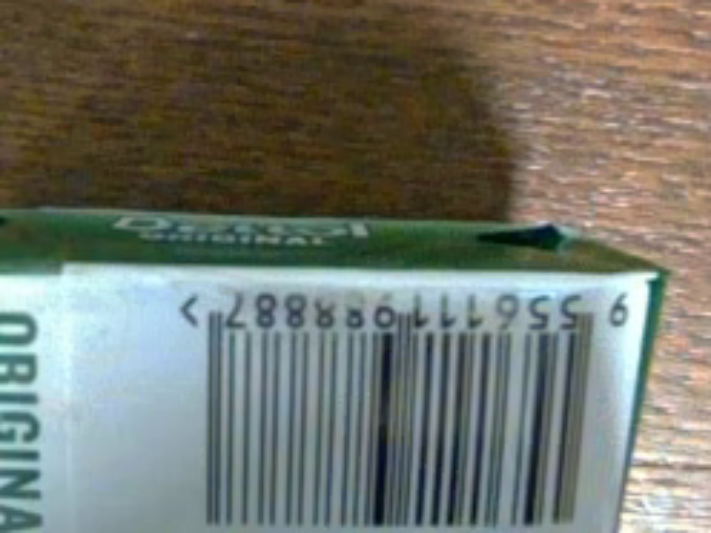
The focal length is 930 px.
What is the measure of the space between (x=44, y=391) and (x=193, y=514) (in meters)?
0.01

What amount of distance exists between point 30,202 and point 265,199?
0.02 metres

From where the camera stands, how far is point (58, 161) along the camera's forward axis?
0.281 ft

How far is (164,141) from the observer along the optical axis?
87mm

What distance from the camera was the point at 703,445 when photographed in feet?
0.33

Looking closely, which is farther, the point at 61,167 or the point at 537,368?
the point at 61,167

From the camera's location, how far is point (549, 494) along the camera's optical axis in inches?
2.62

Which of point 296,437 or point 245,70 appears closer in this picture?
point 296,437

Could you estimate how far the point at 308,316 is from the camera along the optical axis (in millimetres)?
62

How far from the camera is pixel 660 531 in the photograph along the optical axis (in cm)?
10.1

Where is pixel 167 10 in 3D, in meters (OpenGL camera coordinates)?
(-0.017, 0.023, -0.085)

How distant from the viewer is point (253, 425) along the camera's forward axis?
0.207 ft

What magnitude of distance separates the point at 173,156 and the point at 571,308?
0.135 feet

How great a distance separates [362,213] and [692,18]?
0.04 m

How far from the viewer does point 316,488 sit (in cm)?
6.5

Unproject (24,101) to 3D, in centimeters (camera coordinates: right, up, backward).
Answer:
(-3.1, 1.5, -8.4)

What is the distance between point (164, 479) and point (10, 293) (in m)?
0.02

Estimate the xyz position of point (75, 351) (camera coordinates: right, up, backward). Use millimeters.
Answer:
(-19, -6, -61)

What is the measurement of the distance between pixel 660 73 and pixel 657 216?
0.53 inches

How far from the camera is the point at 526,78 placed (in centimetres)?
9.2

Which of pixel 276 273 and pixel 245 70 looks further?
pixel 245 70
